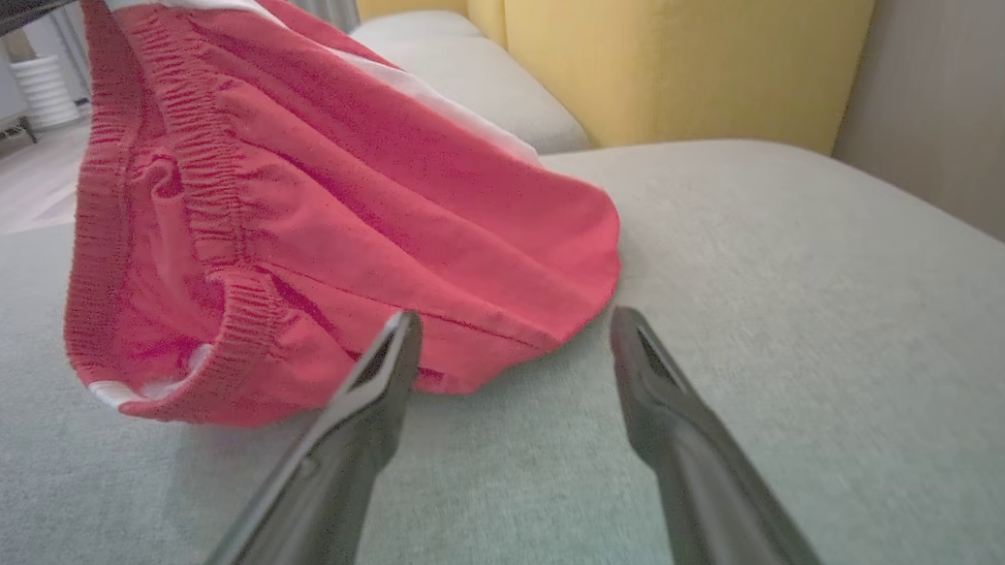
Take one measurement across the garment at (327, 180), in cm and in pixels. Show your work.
Actual size ≈ 21.6 cm
Opposite edges: (79, 176), (589, 185)
Size in the image = √((589 − 79)² + (185 − 176)²) = 510 px
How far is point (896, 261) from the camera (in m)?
0.28
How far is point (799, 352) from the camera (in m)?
0.23
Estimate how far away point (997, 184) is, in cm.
51.4
